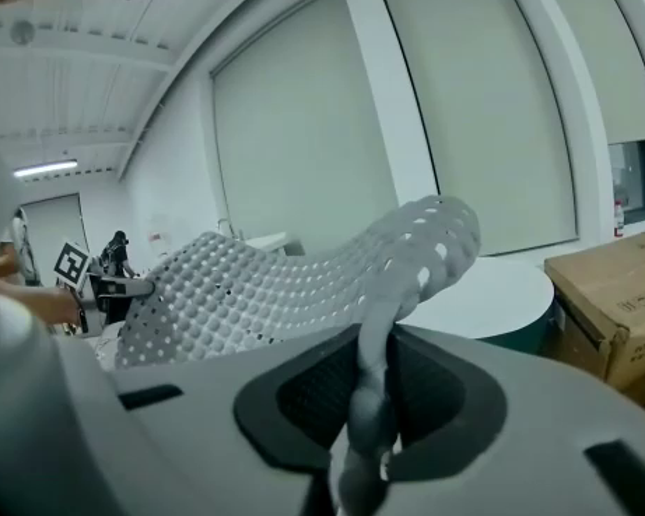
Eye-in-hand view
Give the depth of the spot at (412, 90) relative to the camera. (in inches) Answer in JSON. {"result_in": 30.4}
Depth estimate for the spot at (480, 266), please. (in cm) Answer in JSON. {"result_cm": 79.2}
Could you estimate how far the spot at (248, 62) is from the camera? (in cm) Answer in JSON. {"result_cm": 137.0}
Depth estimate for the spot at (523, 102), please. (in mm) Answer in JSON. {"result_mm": 534}
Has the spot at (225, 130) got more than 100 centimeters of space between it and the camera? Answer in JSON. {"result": true}
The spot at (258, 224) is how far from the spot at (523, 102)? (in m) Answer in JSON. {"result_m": 2.009}
